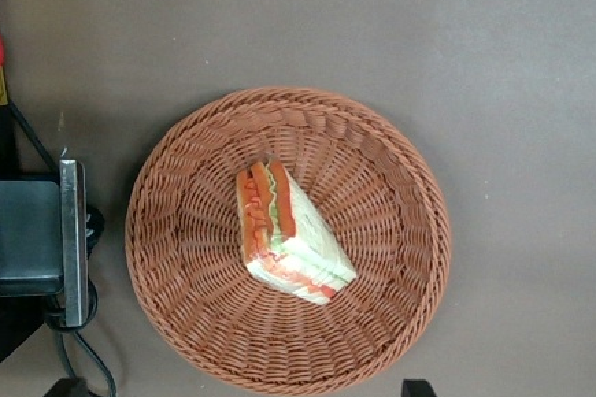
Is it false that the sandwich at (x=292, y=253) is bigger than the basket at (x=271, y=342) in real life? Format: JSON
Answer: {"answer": "yes"}
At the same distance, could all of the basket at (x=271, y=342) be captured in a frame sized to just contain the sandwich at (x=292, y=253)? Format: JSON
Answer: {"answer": "no"}
